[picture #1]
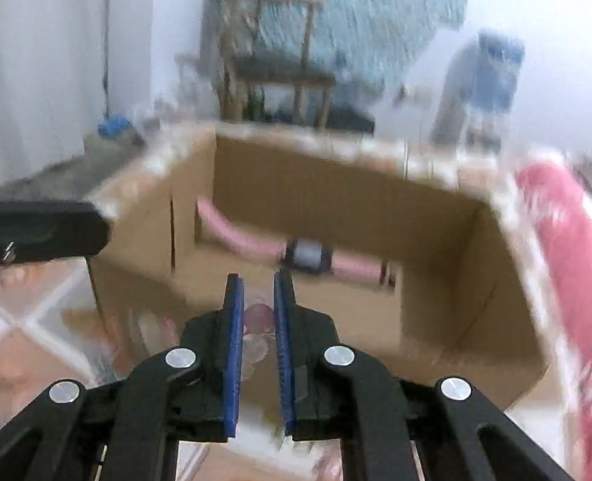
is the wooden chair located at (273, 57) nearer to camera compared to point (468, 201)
No.
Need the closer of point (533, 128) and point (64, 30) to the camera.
Point (64, 30).
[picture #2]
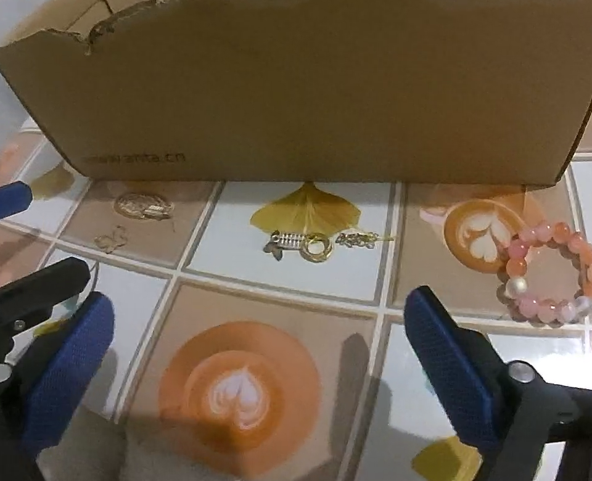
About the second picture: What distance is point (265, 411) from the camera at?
0.15 metres.
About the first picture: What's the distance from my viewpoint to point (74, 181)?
1.27 metres.
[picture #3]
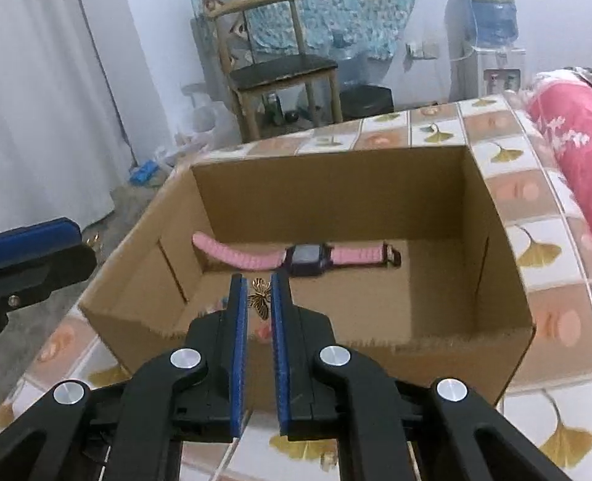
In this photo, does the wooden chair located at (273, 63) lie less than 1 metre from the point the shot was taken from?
No.
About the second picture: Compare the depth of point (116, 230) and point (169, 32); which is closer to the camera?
Point (169, 32).
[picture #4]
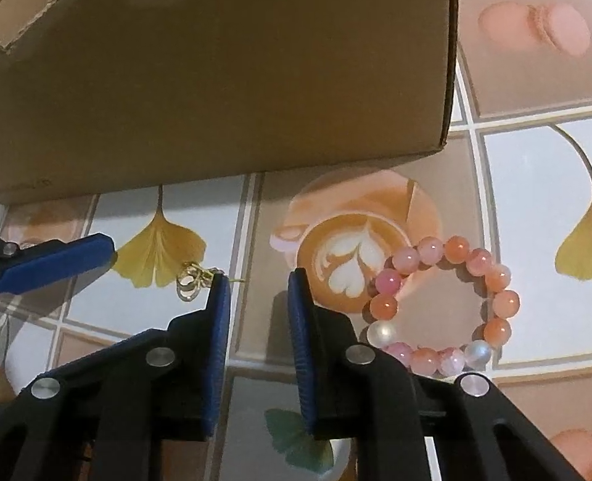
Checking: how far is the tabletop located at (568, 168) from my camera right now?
0.13 metres.
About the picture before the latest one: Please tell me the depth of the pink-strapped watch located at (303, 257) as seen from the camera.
0.42 metres.
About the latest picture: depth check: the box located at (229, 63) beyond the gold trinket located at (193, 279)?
No.
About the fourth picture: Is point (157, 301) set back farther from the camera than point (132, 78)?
Yes.
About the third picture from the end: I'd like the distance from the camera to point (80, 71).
0.15 metres.
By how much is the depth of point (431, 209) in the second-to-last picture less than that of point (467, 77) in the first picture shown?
1.39 metres.
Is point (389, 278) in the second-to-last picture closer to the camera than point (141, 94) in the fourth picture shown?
No.
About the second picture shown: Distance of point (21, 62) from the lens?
0.15 metres.
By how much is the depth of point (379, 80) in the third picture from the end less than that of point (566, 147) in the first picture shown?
1.73 metres.
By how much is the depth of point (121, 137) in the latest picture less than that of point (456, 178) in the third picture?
0.24 metres.
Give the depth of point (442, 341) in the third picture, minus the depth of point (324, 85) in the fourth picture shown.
0.08 metres.
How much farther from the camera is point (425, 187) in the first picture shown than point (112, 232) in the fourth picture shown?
0.21 metres.
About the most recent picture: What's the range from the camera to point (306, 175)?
0.17 metres.
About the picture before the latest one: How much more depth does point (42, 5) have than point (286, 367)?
1.05 metres.
